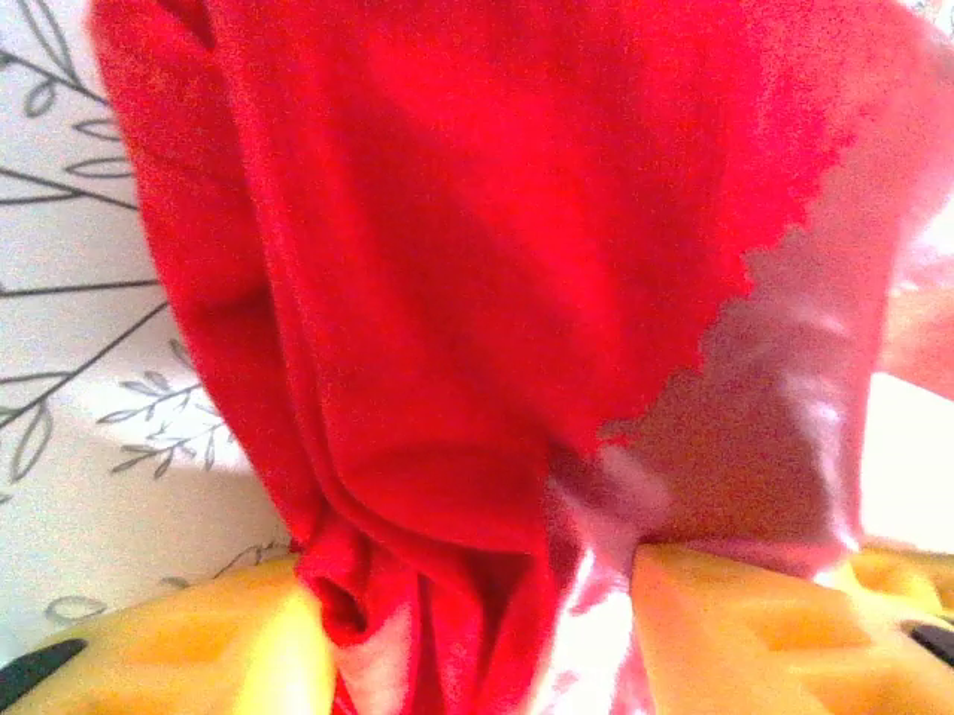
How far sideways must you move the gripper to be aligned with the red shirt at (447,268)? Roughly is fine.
6 mm to the left

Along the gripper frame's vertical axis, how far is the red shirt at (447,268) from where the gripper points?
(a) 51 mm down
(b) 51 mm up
(b)

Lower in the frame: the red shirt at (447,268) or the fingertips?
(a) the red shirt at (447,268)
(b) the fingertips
(b)

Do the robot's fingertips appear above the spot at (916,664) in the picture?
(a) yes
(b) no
(a)

